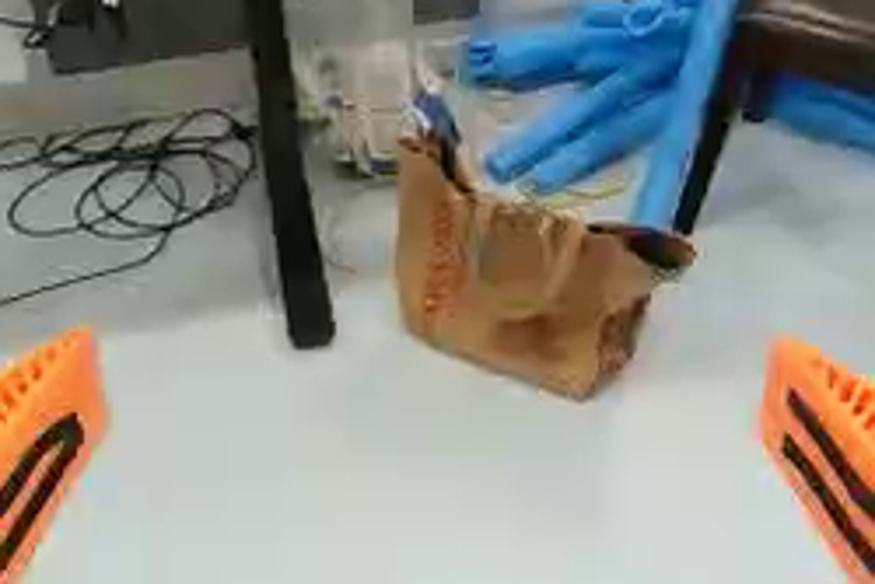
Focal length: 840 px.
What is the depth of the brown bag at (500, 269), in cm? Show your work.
Physical span ≈ 34.6 cm
Opposite edges: (398, 226), (639, 329)
Span in pixels = √((639 - 398)² + (329 - 226)²) = 262 px
Depth = focal length · physical span / span in pixels = 840 · 34.6 / 262 = 110.9 cm
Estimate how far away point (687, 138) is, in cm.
136.7
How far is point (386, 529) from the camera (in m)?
1.008
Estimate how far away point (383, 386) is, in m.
1.161
